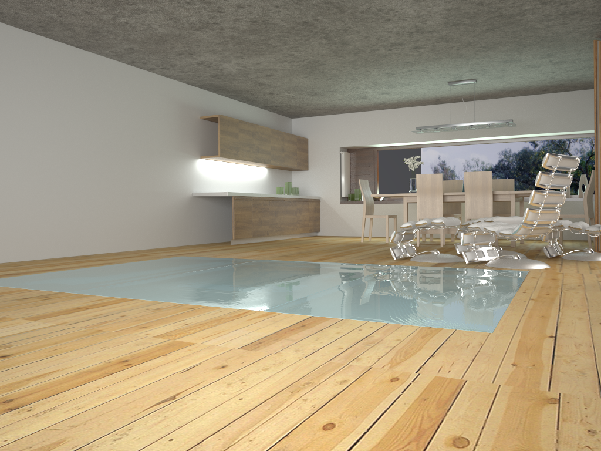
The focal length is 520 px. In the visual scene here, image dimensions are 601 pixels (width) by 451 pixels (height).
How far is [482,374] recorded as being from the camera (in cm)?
161

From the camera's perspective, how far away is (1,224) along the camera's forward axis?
5289mm

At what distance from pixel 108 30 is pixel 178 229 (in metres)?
3.08

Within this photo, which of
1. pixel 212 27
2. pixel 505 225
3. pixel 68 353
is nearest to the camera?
pixel 68 353

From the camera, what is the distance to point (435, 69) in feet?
23.6

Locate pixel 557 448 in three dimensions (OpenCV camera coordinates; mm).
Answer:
(548, 507, 1107)

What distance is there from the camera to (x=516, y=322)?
2341mm

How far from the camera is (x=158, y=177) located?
734cm

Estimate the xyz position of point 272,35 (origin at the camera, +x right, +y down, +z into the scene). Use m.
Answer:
(-0.31, -1.92, 5.74)

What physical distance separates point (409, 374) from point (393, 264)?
3322mm

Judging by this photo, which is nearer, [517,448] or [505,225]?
[517,448]

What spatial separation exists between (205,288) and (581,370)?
7.72ft

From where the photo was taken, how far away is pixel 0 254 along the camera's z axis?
527 centimetres

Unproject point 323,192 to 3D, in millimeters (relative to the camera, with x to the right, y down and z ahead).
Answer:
(472, -358, 10600)

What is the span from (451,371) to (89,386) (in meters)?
1.10

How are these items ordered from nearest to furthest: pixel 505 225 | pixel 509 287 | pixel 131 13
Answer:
pixel 509 287, pixel 505 225, pixel 131 13

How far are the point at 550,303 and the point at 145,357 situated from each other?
6.97ft

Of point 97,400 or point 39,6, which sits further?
point 39,6

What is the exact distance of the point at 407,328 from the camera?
7.34ft

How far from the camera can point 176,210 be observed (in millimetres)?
7677

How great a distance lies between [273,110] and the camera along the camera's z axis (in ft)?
32.9

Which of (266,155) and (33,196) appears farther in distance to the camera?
(266,155)

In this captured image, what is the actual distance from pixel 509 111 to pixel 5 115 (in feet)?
25.0
